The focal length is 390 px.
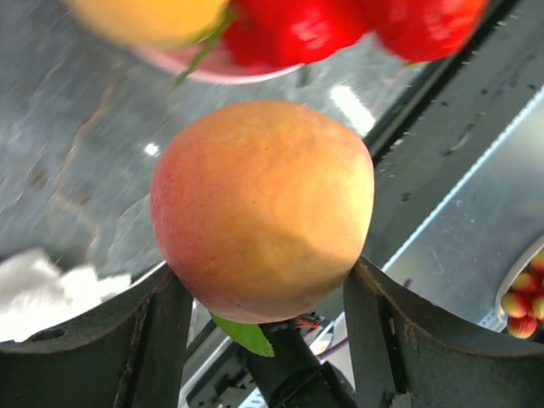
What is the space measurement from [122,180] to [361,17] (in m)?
0.171

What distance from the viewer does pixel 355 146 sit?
113 mm

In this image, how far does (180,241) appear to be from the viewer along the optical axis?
10.9 cm

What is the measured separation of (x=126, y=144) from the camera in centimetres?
24.3

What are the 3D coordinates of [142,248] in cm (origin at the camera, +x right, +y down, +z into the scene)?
(-9.5, 3.3, 28.5)

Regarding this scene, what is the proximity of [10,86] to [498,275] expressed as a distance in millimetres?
643

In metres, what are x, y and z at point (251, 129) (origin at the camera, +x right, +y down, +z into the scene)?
(-0.006, -0.020, 0.106)

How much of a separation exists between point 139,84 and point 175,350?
6.75 inches

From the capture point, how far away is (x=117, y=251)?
277 mm

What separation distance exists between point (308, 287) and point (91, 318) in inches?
2.25

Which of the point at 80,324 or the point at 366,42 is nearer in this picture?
the point at 80,324

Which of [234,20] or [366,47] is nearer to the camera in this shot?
[234,20]

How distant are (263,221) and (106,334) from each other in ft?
0.147

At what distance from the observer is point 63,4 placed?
0.195 m

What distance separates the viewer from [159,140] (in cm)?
25.2

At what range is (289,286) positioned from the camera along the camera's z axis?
109 millimetres

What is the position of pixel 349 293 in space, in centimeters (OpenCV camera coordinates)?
(2.5, 2.9, 12.6)

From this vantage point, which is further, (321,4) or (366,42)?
(366,42)

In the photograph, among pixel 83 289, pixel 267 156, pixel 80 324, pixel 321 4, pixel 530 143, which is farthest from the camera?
pixel 530 143

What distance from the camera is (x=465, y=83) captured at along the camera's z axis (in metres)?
0.356

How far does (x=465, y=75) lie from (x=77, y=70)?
316mm

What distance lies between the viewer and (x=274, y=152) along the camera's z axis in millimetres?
102

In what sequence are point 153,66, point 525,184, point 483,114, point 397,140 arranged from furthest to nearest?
point 525,184 > point 483,114 > point 397,140 > point 153,66
